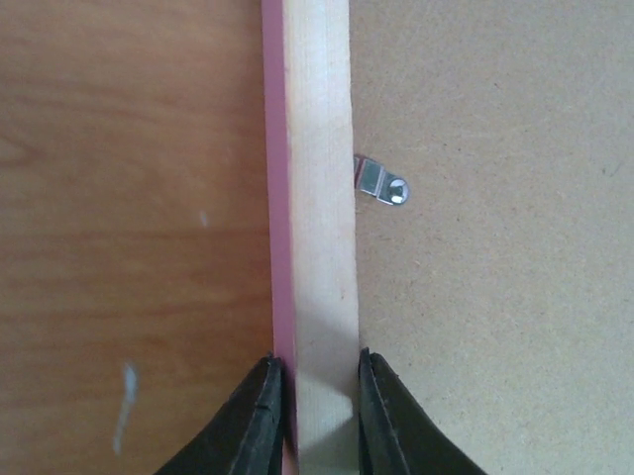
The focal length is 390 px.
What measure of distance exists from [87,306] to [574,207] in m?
0.149

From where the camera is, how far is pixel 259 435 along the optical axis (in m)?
0.066

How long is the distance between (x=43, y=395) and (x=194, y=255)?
43mm

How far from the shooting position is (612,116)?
0.450ft

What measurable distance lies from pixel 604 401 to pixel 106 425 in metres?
0.160

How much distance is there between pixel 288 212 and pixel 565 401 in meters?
0.121

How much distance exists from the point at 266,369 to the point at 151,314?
3.1 cm

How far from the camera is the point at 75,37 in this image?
0.083 meters

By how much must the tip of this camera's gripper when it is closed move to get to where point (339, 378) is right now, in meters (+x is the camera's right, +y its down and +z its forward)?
(0.004, -0.005, -0.011)

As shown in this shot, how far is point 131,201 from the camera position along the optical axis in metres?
0.088

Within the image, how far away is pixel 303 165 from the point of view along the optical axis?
0.083 meters

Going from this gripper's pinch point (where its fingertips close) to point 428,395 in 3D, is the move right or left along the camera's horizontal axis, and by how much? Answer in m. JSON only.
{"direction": "right", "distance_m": 0.032}

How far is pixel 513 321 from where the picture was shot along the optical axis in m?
0.124

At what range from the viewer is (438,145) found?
0.114m

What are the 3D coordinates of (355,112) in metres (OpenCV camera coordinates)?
(0.011, -0.034, 0.105)

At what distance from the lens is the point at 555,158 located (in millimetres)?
129

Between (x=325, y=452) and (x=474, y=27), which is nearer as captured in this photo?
(x=325, y=452)

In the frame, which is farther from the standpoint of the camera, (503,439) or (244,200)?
(503,439)

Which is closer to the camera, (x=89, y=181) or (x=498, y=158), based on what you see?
(x=89, y=181)

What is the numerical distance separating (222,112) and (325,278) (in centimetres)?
4.8

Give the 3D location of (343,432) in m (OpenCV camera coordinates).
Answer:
(0.006, 0.042, 0.083)

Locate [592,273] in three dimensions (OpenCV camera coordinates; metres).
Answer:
(0.098, 0.012, 0.135)

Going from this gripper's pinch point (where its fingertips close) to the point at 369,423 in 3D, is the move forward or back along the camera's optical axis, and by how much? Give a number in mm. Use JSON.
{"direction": "back", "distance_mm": 20}

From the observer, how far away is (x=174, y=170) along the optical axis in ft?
0.297

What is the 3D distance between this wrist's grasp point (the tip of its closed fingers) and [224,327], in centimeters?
2.7
